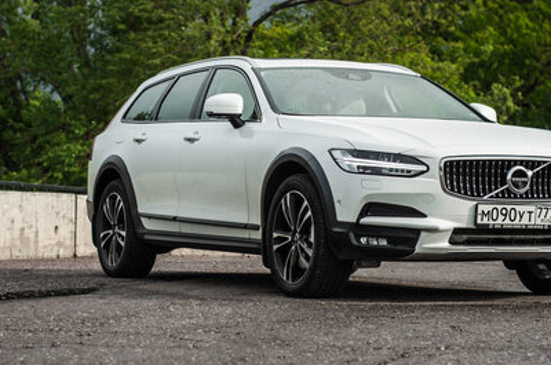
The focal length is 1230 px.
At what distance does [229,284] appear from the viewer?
386 inches

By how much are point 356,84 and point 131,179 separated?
2.27m

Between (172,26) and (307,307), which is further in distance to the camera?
(172,26)

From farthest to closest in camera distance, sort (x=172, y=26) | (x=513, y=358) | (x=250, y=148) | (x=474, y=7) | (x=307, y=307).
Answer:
1. (x=474, y=7)
2. (x=172, y=26)
3. (x=250, y=148)
4. (x=307, y=307)
5. (x=513, y=358)

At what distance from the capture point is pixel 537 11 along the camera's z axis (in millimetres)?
47192

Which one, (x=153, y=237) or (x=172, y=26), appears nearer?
(x=153, y=237)

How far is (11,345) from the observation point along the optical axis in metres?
5.72

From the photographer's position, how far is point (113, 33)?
3234cm

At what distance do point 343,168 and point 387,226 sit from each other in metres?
0.45

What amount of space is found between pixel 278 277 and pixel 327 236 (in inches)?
27.8

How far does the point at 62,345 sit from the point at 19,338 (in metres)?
0.34

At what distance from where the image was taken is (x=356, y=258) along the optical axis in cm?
765

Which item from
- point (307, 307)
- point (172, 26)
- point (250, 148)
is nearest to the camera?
point (307, 307)

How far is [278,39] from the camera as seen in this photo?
3188cm

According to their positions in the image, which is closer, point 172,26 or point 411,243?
point 411,243

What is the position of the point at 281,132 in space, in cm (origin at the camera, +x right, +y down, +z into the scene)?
(4, -34, 840)

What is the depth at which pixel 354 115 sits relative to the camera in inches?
344

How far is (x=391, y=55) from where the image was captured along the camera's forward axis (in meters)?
31.3

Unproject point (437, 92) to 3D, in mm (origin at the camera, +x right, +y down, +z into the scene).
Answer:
(1292, -715, 9794)

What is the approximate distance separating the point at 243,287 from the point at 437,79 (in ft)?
76.1

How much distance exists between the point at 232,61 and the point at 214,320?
11.4ft

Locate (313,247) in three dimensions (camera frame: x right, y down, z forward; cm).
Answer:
(24, 41, 784)

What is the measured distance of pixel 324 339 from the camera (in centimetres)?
598
